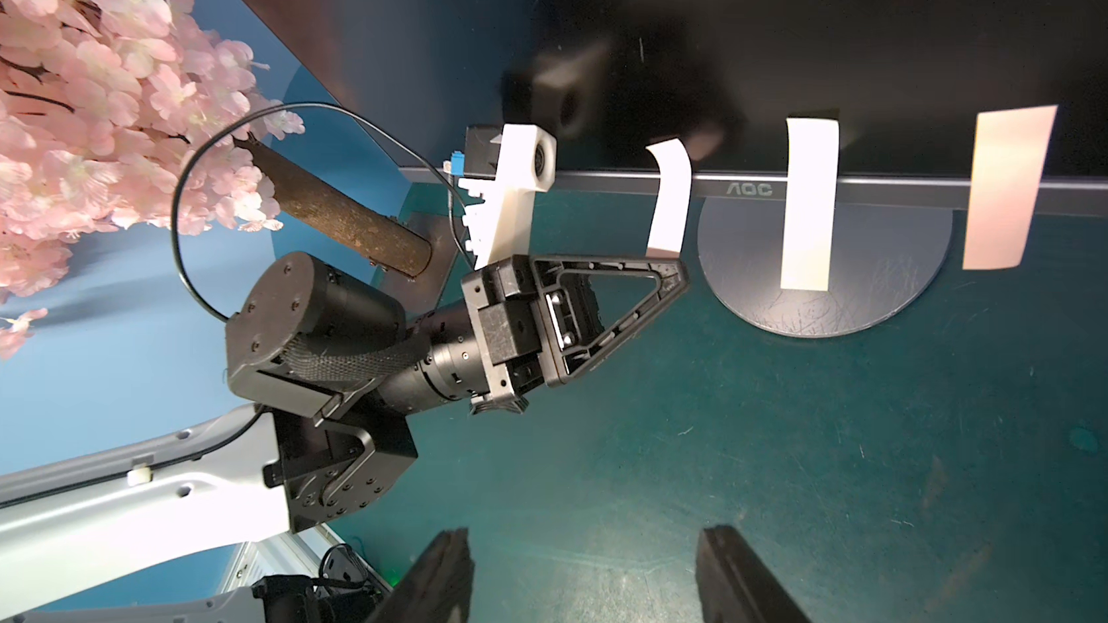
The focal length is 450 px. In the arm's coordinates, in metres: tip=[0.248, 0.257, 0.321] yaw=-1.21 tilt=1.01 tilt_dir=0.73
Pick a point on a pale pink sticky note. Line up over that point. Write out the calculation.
Pale pink sticky note: at (1013, 134)
Going straight down, the gripper lands at: (777, 545)
Error right in the picture: about 0.129 m
Error up in the picture: about 0.127 m
Picture right, in the arm's axes = (cos(yaw), sin(yaw)) = (cos(-1.21), sin(-1.21)) = (0.353, -0.936)
Picture up, in the arm's axes = (-sin(yaw), cos(yaw)) = (0.936, 0.353)
Move = error right * picture right + error up * picture up = 0.129 * (0.353, -0.936) + 0.127 * (0.936, 0.353) = (0.164, -0.076) m
Goal = tip + move = (0.248, 0.257) + (0.164, -0.076) = (0.412, 0.181) m
Length of the move = sqrt(0.164^2 + (-0.076)^2) = 0.181 m
Lined up before moving (within 0.02 m)? 0.181 >= 0.02, so no
